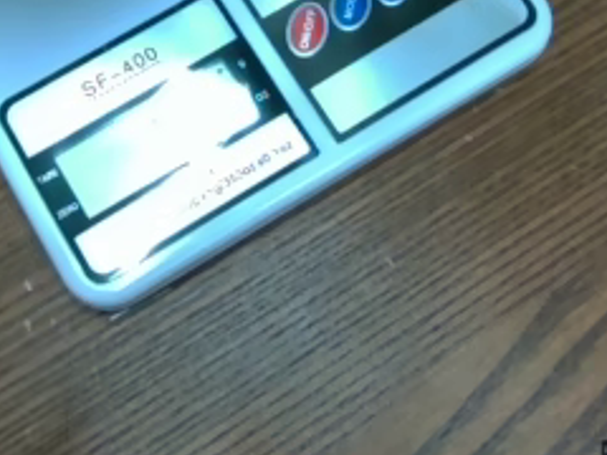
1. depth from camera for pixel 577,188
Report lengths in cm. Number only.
23.2
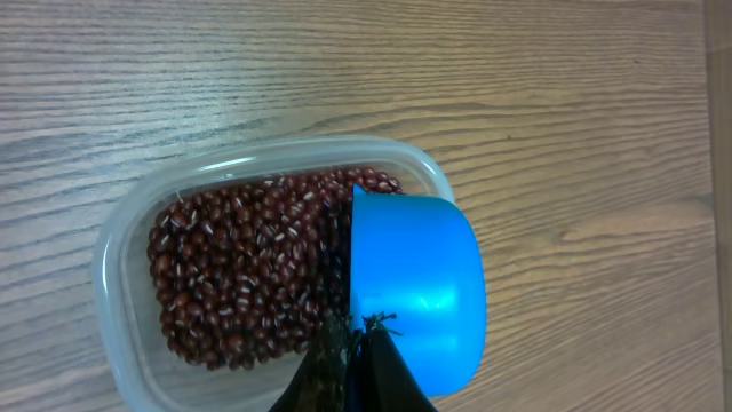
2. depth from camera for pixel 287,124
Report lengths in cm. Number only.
22.8
